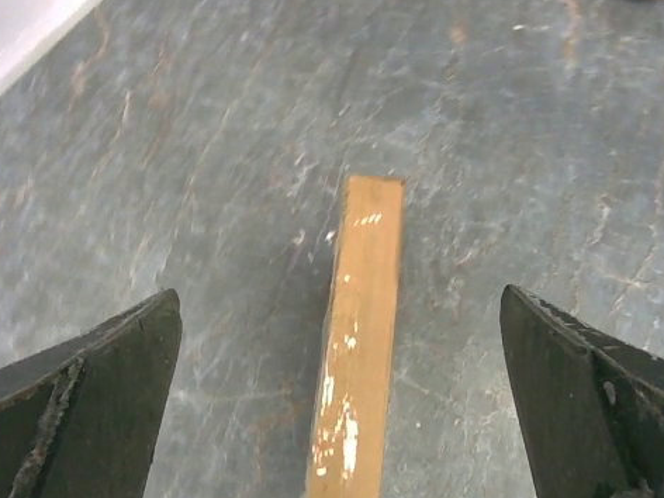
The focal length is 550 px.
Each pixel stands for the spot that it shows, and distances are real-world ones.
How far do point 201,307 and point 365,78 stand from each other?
0.25 m

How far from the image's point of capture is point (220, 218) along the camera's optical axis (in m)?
0.45

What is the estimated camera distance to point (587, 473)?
0.321 ft

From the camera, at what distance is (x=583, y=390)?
0.324 ft

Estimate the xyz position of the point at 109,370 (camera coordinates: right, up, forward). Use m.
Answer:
(-0.042, -0.023, 0.105)

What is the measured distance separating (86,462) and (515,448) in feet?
1.09

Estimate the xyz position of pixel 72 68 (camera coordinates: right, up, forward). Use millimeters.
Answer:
(-250, 174, 530)

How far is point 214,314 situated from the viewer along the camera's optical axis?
42.4 cm

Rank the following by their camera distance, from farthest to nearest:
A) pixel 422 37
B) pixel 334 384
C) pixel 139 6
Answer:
1. pixel 139 6
2. pixel 422 37
3. pixel 334 384

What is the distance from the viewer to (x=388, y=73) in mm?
492

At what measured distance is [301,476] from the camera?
1.232 ft

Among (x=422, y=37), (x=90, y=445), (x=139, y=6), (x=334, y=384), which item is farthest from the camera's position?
(x=139, y=6)

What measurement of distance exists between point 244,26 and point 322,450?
42.0 cm

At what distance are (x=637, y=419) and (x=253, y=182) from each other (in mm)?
407

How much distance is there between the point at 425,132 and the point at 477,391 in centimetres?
21.5

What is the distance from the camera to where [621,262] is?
1.337 feet

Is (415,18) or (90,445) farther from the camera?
(415,18)

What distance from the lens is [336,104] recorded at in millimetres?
484

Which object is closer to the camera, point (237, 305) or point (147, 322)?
point (147, 322)

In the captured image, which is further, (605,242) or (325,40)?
(325,40)

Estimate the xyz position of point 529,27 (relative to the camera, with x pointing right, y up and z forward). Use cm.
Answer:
(18.3, 20.5, 49.7)

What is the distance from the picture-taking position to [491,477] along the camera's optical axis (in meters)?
0.36

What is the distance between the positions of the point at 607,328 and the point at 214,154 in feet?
1.12
